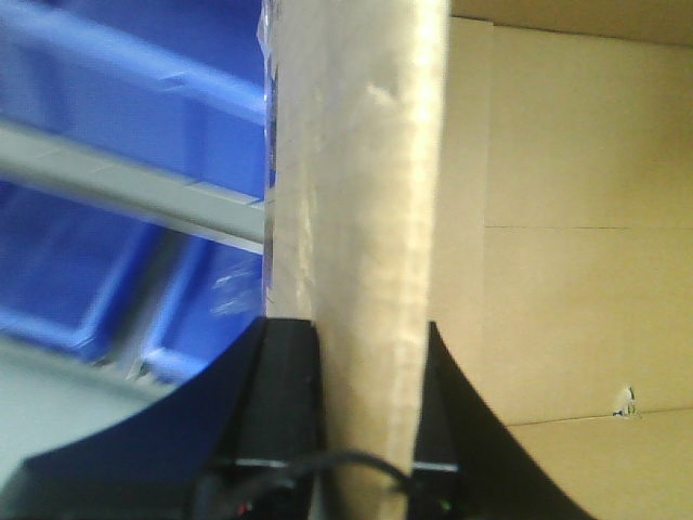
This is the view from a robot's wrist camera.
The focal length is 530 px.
Find the distance between the grey shelf rail located at x=131, y=184 and the camera. Measure in centimetres. Leave out the unit. If it isn't there, say "unknown". 57.6
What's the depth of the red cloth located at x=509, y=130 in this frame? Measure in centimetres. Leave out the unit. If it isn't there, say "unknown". unknown
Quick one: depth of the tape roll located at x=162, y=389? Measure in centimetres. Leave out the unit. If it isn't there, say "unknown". unknown
